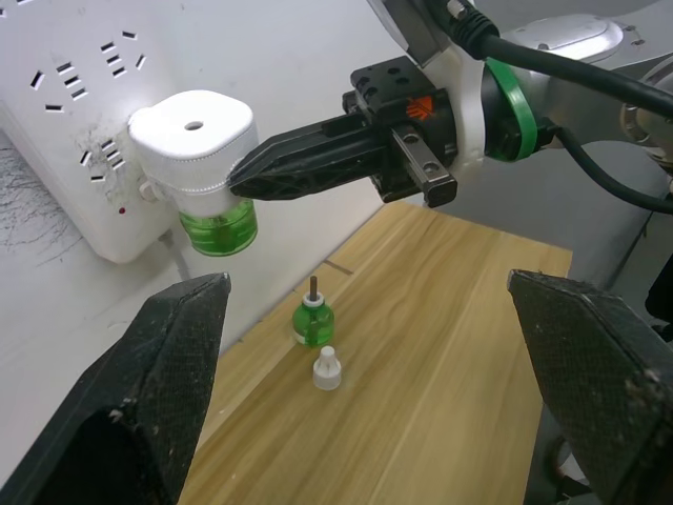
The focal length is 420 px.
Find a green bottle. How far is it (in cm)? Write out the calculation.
Position in the image: (218, 226)
Edges: (189, 237), (257, 223)
Size in the image = sqrt((257 - 189)^2 + (237 - 223)^2) = 69 px
Physical size ≈ 3.8 cm
Depth = focal length * physical size / size in the image = 420 * 3.8 / 69 = 23.1 cm
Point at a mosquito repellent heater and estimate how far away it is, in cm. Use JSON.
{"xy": [195, 142], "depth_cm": 19.1}
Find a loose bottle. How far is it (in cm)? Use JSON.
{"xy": [310, 319], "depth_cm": 41.9}
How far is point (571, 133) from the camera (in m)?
0.220
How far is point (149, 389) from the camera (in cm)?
6.1
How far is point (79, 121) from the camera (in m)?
0.197
